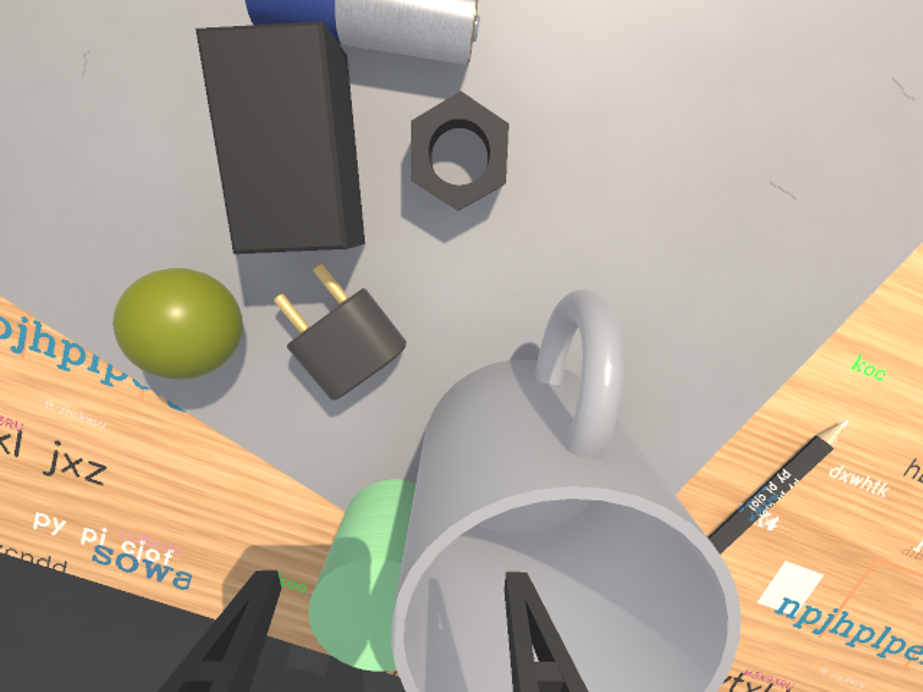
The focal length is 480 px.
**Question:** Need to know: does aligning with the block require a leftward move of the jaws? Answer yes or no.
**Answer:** Yes

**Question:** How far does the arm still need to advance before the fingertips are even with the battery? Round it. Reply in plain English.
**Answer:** 0.12 m forward.

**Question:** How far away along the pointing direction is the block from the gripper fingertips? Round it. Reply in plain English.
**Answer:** Around 0.10 m forward.

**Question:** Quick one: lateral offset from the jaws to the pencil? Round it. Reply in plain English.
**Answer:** For the pencil: 0.15 m right.

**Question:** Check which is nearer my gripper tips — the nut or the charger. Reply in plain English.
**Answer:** the charger

